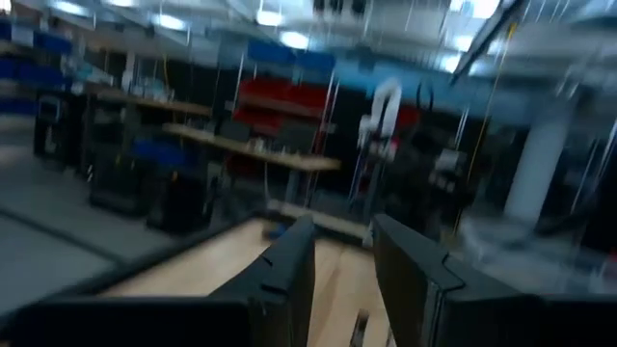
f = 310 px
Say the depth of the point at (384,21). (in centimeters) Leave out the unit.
410.6
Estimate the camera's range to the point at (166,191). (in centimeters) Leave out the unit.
248.6
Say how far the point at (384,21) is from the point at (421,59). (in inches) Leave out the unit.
27.7
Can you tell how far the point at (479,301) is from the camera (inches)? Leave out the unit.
2.0
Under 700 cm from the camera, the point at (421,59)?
Yes
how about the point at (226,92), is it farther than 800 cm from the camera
No
